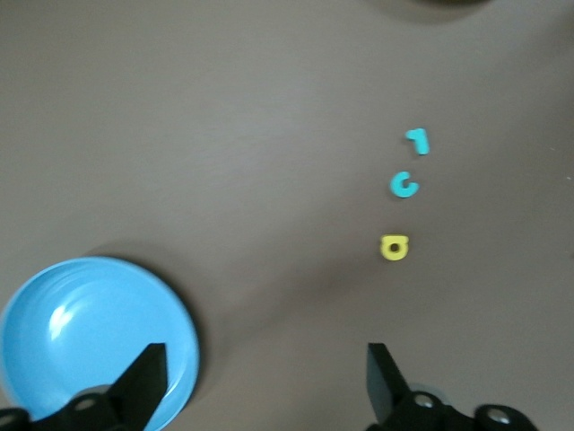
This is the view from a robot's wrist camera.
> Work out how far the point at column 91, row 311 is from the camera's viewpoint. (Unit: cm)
35.6 cm
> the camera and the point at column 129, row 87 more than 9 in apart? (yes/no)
yes
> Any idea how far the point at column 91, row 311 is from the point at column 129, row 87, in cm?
23.0 cm
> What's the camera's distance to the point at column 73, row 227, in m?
0.355 m
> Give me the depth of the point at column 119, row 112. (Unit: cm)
34.3 cm
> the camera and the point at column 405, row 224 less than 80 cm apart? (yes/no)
yes
